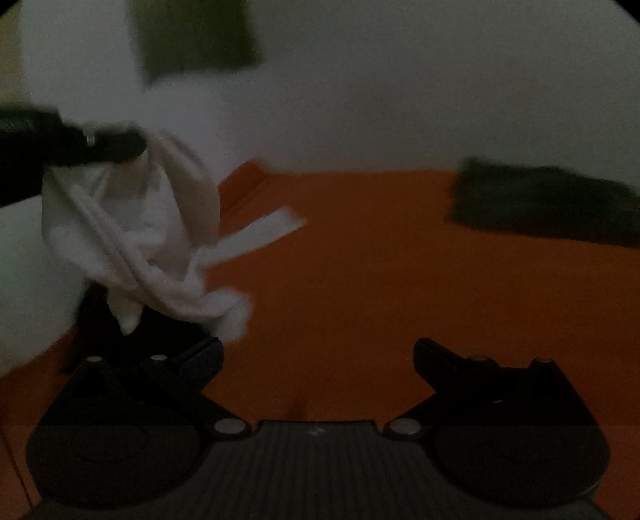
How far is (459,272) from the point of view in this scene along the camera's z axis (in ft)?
1.55

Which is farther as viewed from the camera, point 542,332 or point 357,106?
point 357,106

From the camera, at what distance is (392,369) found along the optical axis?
13.89 inches

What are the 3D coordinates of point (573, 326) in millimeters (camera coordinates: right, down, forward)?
(366, 72, 322)

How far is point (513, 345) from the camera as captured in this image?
13.13 inches

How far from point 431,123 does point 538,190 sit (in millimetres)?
484

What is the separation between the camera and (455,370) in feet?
0.30

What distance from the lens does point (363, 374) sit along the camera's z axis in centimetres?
35.6

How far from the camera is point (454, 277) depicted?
462 millimetres

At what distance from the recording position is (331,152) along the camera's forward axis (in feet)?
3.61

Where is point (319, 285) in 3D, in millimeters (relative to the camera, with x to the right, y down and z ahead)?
(-10, 15, 511)

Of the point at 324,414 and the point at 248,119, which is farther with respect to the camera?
the point at 248,119

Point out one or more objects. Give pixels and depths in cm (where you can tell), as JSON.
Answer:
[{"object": "orange bed", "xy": [360, 280], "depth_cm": 50.3}, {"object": "dark clothes", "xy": [132, 340]}, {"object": "white cloth", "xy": [136, 236]}]

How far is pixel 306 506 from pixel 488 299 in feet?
1.47

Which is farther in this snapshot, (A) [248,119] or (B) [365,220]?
(A) [248,119]

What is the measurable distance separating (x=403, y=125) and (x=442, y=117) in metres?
0.14

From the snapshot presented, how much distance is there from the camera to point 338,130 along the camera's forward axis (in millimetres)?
1036

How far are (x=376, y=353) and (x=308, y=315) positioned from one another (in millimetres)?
129
